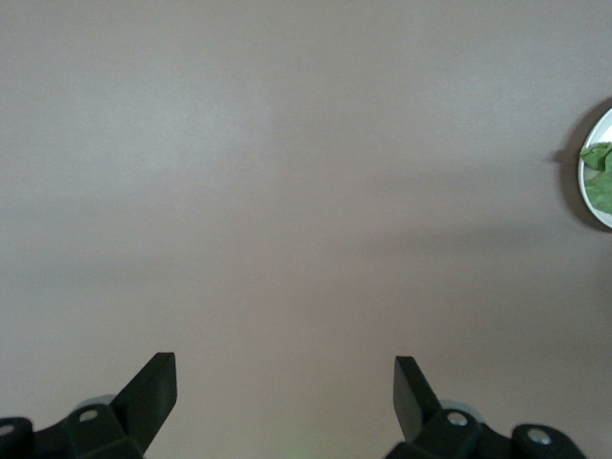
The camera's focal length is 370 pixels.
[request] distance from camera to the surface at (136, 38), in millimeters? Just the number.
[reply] 494
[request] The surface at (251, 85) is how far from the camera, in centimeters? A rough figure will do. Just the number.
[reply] 50
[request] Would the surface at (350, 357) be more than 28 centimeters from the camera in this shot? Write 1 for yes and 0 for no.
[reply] 1
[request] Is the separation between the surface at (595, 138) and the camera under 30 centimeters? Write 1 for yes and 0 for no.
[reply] 0
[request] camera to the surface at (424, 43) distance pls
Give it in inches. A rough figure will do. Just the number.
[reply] 19
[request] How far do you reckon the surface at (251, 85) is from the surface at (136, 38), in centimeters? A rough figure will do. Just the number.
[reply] 16
